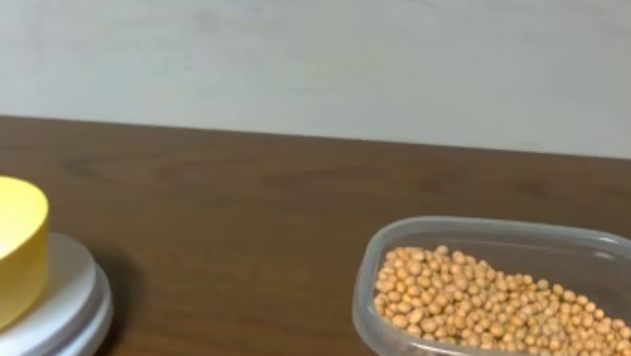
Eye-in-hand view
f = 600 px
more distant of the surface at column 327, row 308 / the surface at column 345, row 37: The surface at column 345, row 37.
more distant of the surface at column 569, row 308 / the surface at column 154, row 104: The surface at column 154, row 104.
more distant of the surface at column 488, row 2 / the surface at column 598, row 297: The surface at column 488, row 2.
